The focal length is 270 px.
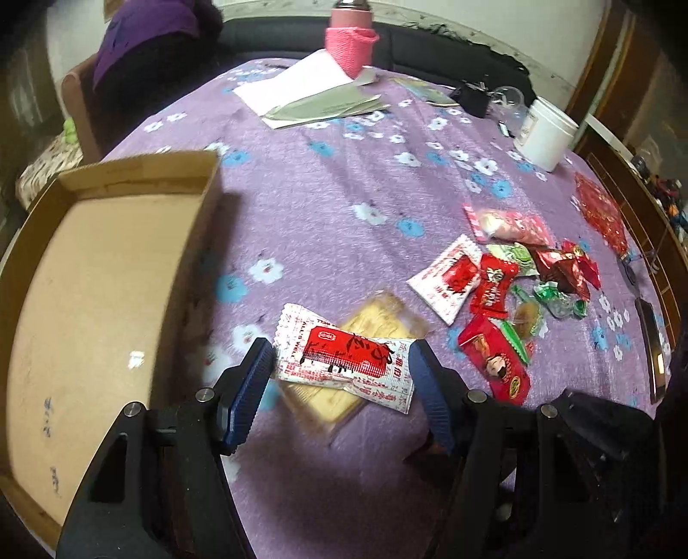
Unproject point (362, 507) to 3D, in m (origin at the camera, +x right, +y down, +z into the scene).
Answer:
(0.011, 0.115, 0.097)

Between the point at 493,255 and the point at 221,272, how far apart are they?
0.191 metres

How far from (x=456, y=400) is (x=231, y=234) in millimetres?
167

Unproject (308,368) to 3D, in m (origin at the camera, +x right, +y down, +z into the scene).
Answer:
(-0.015, 0.041, 0.119)

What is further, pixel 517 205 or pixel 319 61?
pixel 319 61

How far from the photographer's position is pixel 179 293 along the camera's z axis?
0.393ft

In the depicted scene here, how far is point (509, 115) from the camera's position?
387 mm

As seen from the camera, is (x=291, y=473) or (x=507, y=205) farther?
(x=507, y=205)

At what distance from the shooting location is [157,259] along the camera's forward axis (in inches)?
5.86

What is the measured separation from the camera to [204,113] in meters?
0.261

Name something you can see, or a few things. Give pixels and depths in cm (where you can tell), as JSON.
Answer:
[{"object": "pale cracker pack", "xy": [366, 365], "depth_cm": 12.2}, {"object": "white tub", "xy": [544, 133], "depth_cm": 26.4}, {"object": "empty cardboard tray", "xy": [99, 284]}, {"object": "floral tablecloth", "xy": [344, 194], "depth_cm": 20.3}, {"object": "pink flask", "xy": [349, 43]}, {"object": "phone", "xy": [651, 343]}]

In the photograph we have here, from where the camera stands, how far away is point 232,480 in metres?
0.097

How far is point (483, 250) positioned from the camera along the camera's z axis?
7.60 inches

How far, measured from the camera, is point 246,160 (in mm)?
217

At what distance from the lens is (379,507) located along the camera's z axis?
98 millimetres

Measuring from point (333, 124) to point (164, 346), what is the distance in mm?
277

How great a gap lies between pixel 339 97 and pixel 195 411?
337 millimetres

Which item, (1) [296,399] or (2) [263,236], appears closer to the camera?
(1) [296,399]
